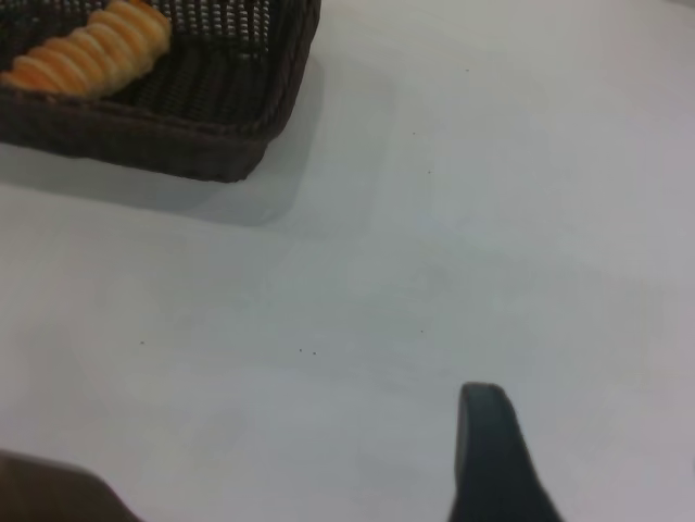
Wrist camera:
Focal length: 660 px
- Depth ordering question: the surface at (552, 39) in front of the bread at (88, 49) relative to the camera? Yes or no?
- No
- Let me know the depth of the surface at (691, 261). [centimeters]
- Roughly 52.1 centimeters
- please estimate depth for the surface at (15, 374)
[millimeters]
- Roughly 435 millimeters
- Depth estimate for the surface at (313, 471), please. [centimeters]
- Roughly 41.6 centimeters
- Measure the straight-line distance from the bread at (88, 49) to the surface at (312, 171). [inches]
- Roughly 7.7 inches
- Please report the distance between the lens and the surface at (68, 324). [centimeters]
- Roughly 45.6 centimeters
